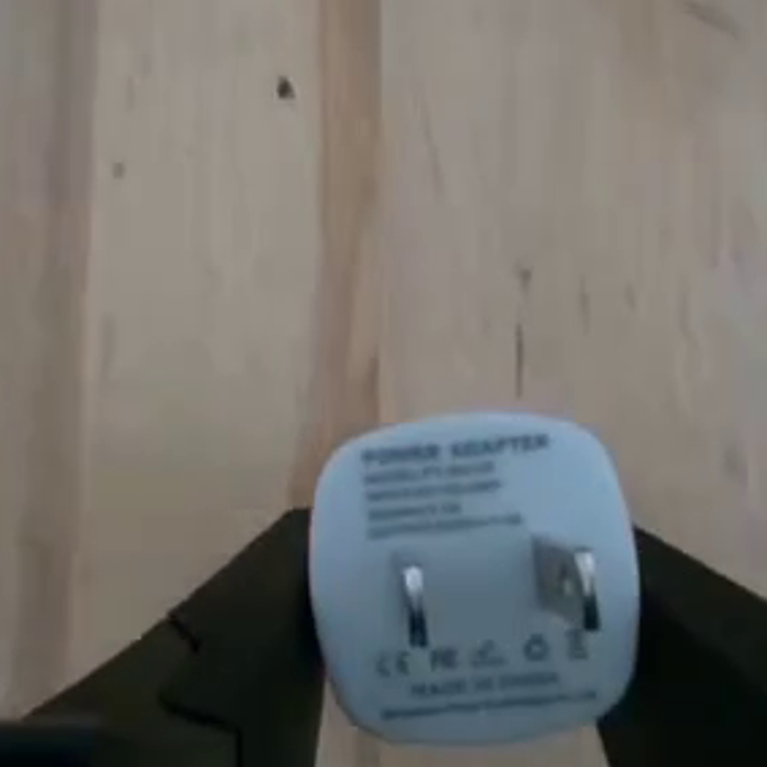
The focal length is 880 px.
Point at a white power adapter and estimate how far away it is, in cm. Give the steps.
Position in the image: (475, 575)
Opposite edges: (455, 415), (491, 741)
Span in pixels = √((491 - 455)² + (741 - 415)²) = 328 px
Real span ≈ 3.0 cm
Depth = focal length · real span / span in pixels = 880 · 3.0 / 328 = 8.0 cm
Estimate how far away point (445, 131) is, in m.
0.149
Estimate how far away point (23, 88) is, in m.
0.153
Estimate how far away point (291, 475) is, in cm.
14.2
